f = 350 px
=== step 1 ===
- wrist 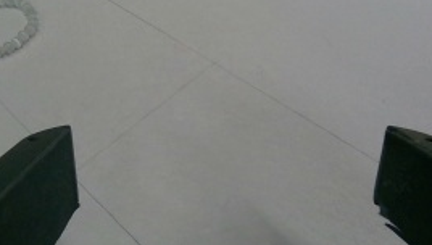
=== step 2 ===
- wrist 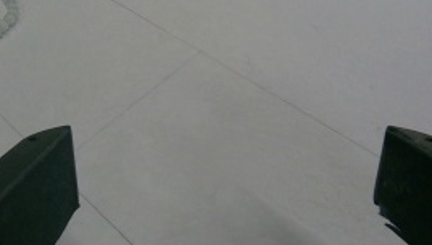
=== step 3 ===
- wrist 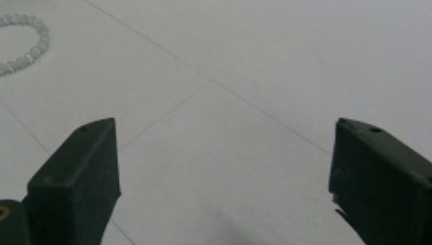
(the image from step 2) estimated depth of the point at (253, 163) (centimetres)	14.8
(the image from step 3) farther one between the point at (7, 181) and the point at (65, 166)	point at (7, 181)
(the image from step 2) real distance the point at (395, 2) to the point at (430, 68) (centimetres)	5.7
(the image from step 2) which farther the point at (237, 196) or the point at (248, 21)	point at (248, 21)
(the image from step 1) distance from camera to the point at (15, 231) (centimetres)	6.3
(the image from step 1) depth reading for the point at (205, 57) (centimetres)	19.2
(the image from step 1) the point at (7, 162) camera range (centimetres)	7.0
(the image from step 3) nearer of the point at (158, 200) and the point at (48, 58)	point at (158, 200)
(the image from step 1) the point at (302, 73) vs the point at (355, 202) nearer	point at (355, 202)
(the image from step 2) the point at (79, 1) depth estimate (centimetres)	20.6
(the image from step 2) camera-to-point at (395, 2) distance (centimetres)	22.2
